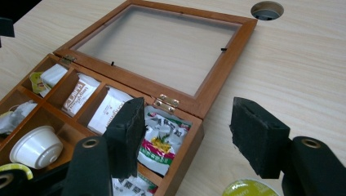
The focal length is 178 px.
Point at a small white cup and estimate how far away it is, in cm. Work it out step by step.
Position in the image: (36, 146)
Edge pixels: (25, 134), (46, 166)
Span in the image = sqrt((46 - 25)^2 + (166 - 134)^2) = 38 px
True span: about 4.5 cm
Depth = focal length * true span / span in the image = 178 * 4.5 / 38 = 21.1 cm
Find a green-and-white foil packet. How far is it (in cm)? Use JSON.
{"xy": [161, 141], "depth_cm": 17.4}
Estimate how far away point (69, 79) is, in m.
0.241
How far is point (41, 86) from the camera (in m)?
0.268
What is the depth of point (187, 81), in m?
0.258
